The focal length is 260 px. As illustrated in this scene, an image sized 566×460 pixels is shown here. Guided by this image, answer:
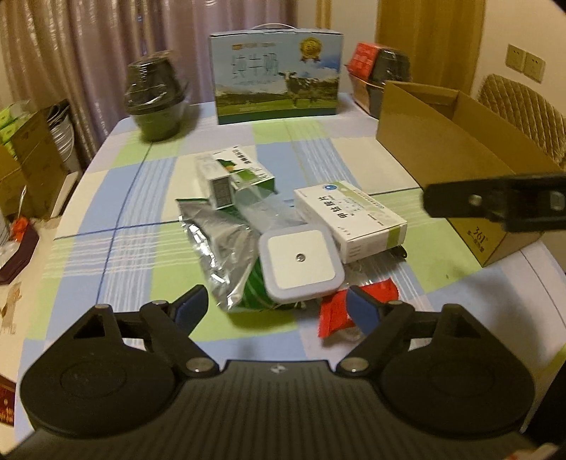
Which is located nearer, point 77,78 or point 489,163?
point 489,163

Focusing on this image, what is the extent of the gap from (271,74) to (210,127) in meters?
0.17

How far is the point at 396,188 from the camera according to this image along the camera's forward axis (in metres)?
0.39

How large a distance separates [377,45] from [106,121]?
1.49 m

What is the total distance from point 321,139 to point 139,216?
35.5 centimetres

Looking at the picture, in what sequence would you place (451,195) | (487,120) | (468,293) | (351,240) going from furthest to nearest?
(487,120) → (468,293) → (351,240) → (451,195)

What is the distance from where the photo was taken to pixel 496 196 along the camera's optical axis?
0.09 metres

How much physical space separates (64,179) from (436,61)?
1.73 metres

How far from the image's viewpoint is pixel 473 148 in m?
0.25

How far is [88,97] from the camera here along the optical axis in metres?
1.10

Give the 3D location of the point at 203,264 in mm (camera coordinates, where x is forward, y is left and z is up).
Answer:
(257, 76, -39)

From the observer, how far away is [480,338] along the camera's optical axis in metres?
0.06

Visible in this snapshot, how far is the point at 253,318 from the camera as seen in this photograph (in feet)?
0.80

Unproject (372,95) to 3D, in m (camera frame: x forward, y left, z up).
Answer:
(0.536, -0.220, 0.304)

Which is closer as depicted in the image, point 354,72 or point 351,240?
point 351,240

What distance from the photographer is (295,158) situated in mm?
443

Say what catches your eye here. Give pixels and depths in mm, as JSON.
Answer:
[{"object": "grey square puck", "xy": [301, 260], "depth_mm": 218}, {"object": "red packet", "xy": [336, 314], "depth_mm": 201}, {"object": "foil pouch", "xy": [221, 255], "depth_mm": 248}, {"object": "checked bench", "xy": [138, 226], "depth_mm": 332}]

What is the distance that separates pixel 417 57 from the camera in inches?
25.54
